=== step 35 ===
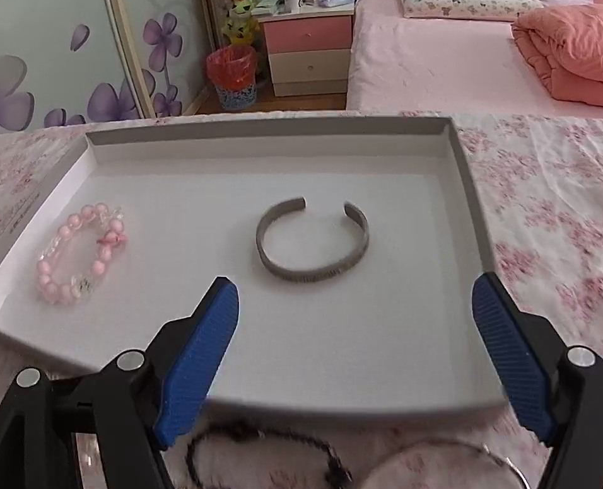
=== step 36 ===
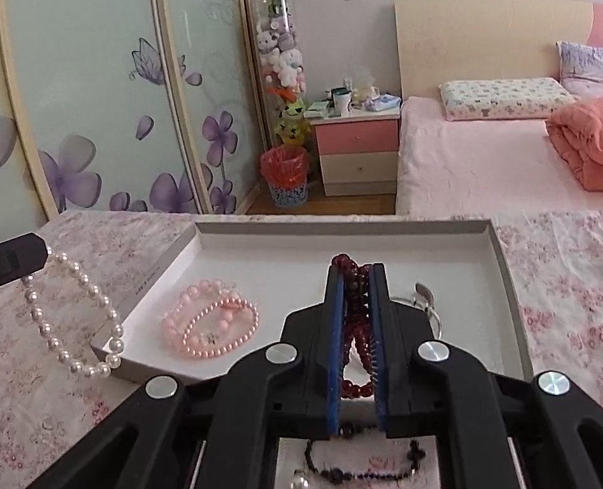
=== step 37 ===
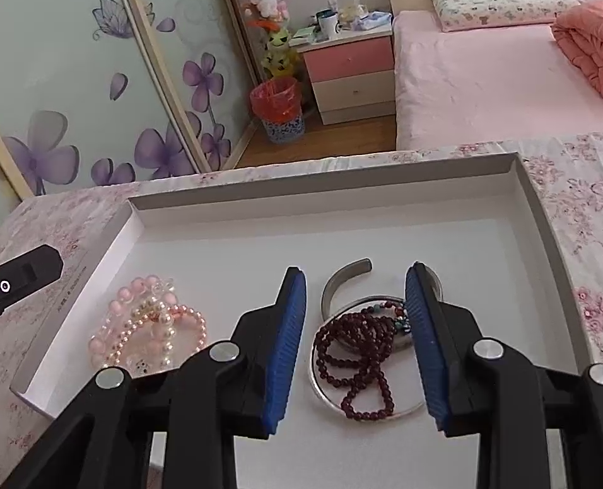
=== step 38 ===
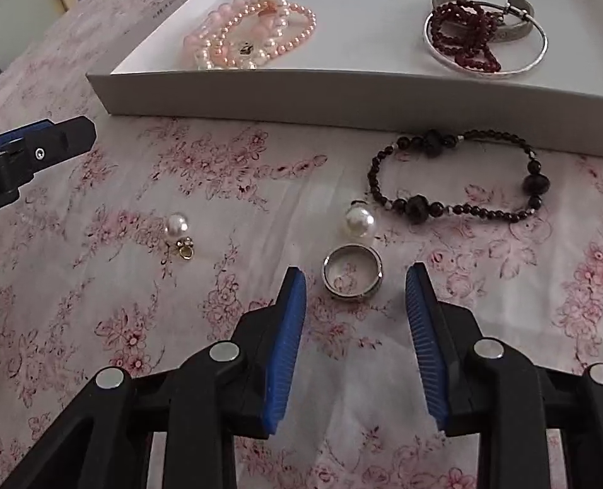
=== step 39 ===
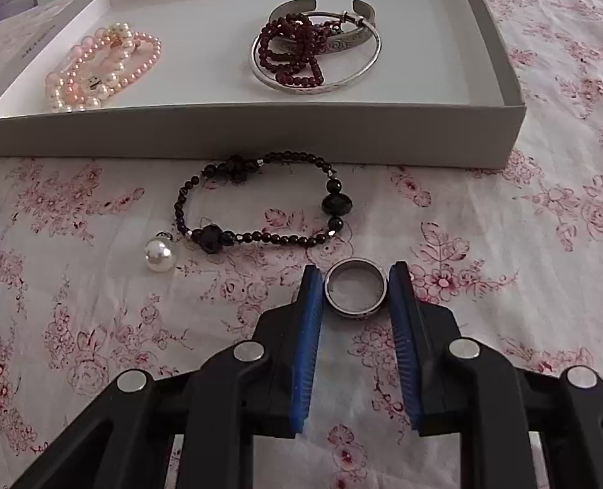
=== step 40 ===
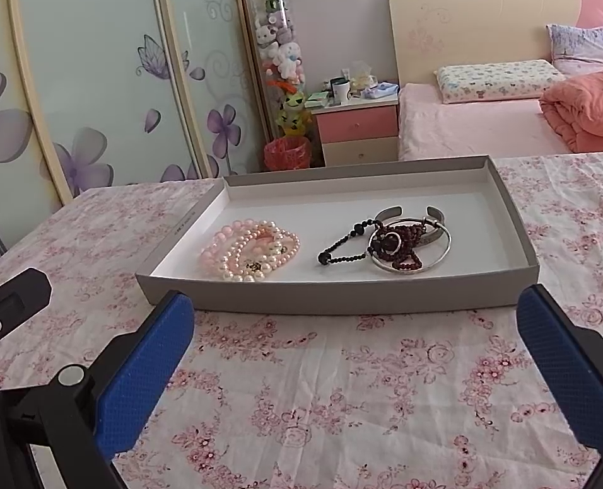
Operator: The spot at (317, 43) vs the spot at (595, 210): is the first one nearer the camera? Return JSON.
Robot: {"result": false}
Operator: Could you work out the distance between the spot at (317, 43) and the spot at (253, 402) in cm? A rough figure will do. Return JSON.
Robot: {"result_cm": 226}
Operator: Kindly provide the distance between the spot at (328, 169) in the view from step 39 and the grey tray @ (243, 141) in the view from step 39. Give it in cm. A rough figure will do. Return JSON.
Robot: {"result_cm": 4}
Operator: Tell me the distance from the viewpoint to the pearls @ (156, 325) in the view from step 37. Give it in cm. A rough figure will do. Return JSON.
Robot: {"result_cm": 24}
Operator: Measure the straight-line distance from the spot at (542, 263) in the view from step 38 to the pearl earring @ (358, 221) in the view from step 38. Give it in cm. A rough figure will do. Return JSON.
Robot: {"result_cm": 7}
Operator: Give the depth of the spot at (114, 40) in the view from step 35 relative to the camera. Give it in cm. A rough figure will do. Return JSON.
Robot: {"result_cm": 126}
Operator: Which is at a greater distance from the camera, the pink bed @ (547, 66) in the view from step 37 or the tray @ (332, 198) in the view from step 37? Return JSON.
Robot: {"result": "pink bed"}
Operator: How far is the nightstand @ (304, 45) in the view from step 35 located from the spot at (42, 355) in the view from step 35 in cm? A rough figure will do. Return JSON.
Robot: {"result_cm": 185}
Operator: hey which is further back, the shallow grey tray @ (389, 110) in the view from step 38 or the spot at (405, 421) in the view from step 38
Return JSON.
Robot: {"result": "shallow grey tray @ (389, 110) in the view from step 38"}
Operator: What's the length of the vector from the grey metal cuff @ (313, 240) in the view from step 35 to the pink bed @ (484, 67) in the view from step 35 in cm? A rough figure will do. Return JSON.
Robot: {"result_cm": 110}
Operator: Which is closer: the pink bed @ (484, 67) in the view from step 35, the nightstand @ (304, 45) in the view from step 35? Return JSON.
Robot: {"result": "pink bed"}
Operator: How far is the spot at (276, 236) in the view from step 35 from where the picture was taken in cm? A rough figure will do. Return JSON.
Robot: {"result_cm": 24}
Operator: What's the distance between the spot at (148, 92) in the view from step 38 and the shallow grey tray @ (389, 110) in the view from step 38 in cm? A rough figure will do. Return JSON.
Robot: {"result_cm": 13}
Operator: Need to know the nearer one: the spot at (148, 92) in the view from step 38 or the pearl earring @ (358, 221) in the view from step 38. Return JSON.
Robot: {"result": "pearl earring @ (358, 221) in the view from step 38"}
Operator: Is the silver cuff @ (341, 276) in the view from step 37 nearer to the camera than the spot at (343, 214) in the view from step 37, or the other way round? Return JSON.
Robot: {"result": "silver cuff @ (341, 276) in the view from step 37"}
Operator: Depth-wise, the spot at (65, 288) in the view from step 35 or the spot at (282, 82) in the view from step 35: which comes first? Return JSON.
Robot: {"result": "spot at (65, 288) in the view from step 35"}
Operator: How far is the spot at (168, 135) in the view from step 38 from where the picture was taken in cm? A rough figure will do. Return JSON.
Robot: {"result_cm": 20}
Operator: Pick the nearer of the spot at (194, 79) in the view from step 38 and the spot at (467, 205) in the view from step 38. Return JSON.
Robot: {"result": "spot at (467, 205) in the view from step 38"}
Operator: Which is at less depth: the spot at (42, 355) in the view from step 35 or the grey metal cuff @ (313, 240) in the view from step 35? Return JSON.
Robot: {"result": "spot at (42, 355) in the view from step 35"}
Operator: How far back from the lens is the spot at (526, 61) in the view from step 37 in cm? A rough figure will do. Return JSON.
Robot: {"result_cm": 100}
